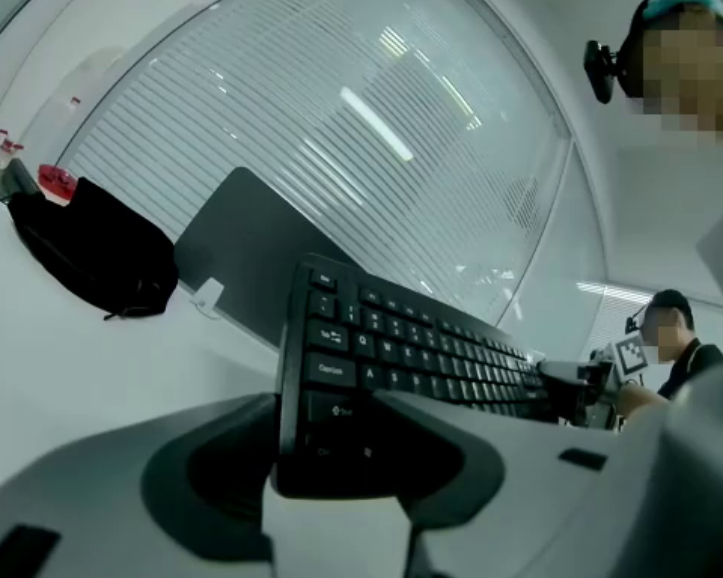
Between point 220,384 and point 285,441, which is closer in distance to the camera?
point 285,441

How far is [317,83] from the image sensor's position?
1.203 feet

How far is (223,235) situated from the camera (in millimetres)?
333

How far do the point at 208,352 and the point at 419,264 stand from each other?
478mm

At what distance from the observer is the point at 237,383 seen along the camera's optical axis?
0.252 meters

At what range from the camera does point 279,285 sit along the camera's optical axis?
392 millimetres

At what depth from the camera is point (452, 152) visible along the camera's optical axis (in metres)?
0.545

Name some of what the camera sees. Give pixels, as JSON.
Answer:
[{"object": "keyboard", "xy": [395, 352]}]

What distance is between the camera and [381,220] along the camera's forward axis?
0.488 metres

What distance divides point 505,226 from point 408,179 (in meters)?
0.402

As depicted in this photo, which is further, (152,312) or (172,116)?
(172,116)

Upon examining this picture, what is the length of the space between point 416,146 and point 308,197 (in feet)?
0.993

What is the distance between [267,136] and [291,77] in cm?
14.9

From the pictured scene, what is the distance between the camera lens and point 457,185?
56.8cm

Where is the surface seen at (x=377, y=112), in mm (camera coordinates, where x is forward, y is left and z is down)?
(436, -49, -395)

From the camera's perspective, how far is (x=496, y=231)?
0.664 meters

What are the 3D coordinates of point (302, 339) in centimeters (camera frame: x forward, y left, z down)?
(10.2, 2.7, 2.4)
